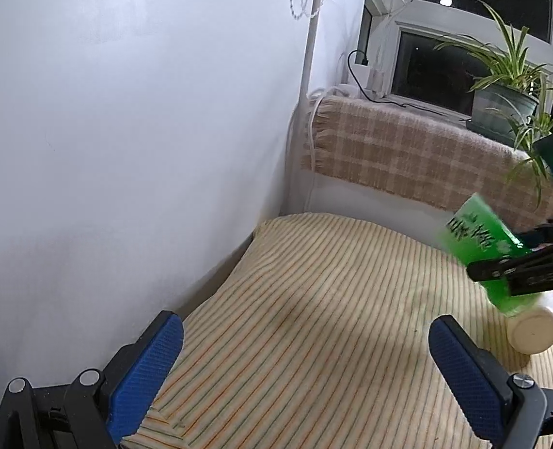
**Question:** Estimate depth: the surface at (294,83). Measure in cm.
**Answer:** About 45.3 cm from the camera.

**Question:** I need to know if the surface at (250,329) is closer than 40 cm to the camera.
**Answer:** Yes

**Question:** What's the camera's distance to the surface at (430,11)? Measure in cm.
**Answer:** Looks like 83.6 cm.

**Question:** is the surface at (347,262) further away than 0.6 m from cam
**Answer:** No

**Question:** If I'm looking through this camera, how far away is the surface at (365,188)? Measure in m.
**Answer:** That's 0.498 m.

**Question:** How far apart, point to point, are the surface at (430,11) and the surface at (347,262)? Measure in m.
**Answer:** My estimate is 1.117 m.

